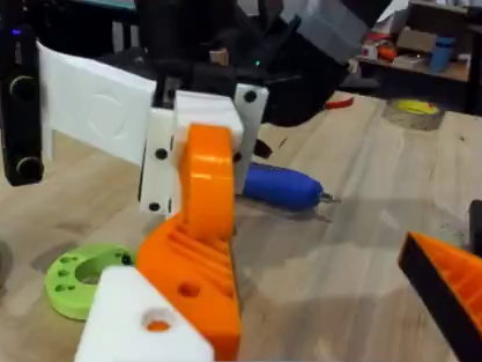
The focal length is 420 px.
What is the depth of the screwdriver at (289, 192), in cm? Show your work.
Real size: about 4.9 cm
Edge pixels: (285, 209), (295, 170)
Apparent size = sqrt((295 - 285)^2 + (209 - 170)^2) = 40 px
Depth = focal length * real size / apparent size = 420 * 4.9 / 40 = 51.5 cm
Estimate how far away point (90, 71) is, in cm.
26.3
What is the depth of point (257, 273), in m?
0.423
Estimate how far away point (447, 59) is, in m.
1.939
